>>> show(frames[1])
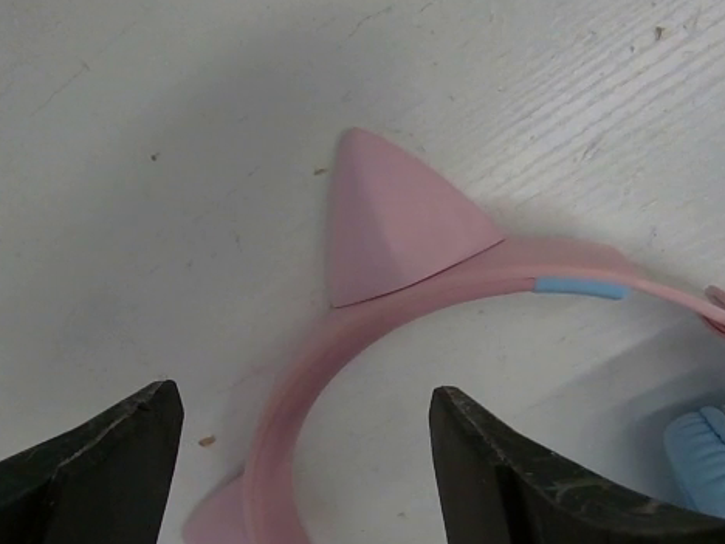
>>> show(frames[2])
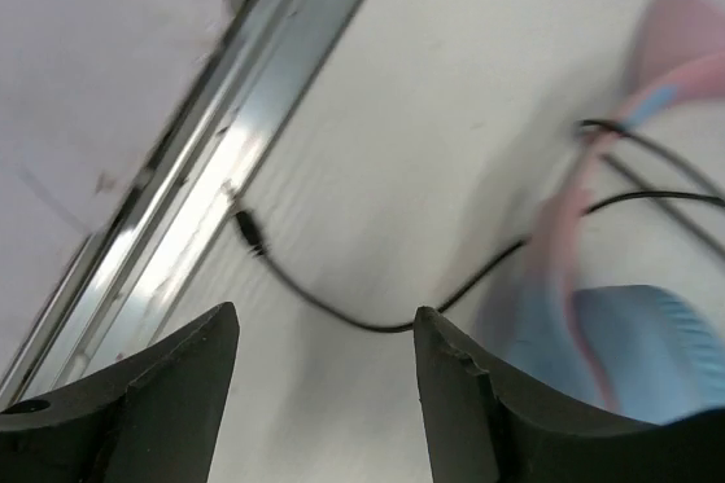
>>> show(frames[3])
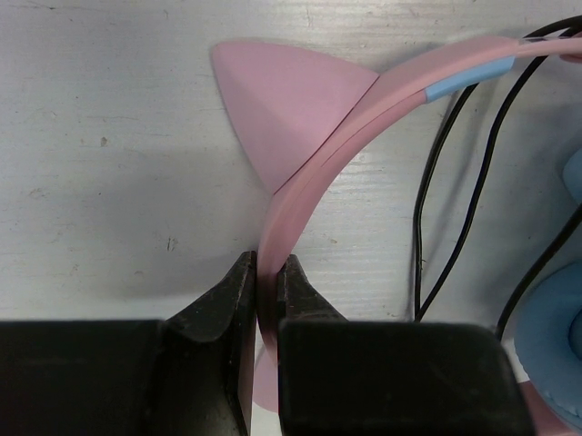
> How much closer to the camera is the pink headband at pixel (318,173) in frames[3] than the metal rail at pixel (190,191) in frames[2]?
0.115 m.
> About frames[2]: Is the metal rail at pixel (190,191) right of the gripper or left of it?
Left.
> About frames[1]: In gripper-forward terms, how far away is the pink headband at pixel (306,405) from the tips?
0.027 m.
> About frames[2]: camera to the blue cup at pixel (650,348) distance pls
0.160 m.
